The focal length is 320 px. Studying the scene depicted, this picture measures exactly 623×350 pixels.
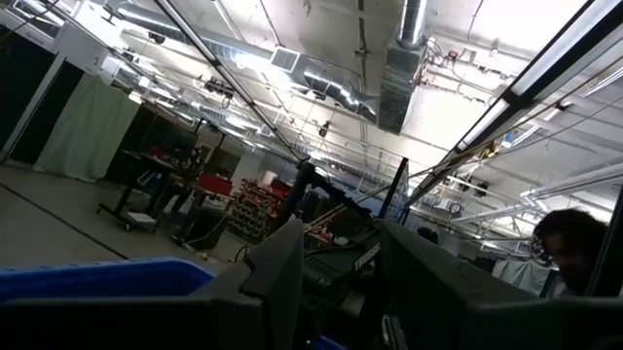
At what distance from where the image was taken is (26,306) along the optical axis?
3.5 cm

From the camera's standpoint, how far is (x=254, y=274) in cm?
6.6

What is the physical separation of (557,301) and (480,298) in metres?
0.02

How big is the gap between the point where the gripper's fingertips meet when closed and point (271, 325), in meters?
0.05

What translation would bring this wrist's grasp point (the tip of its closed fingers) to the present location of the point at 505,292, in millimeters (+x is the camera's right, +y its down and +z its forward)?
(26, 3, -50)

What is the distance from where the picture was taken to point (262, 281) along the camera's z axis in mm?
64

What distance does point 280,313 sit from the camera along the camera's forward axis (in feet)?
0.23

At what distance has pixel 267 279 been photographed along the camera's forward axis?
0.212 ft

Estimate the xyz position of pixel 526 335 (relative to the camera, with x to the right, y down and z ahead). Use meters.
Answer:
(0.029, 0.022, 0.043)

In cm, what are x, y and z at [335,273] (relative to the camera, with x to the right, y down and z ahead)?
(3.3, 15.6, 49.4)

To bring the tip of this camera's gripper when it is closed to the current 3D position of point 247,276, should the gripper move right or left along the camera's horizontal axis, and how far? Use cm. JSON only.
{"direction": "left", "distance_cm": 2.4}

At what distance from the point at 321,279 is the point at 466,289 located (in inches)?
17.11

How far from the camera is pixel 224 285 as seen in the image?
0.204ft

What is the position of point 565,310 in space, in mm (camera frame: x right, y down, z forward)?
(30, 16, 37)

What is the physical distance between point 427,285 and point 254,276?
39 millimetres

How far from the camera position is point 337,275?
49.3cm

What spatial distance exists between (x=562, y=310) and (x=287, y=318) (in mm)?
58

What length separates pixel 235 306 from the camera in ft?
0.14

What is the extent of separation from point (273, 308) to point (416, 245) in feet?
0.14

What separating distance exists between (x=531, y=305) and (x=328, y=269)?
480 millimetres

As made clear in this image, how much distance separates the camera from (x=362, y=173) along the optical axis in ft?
16.29
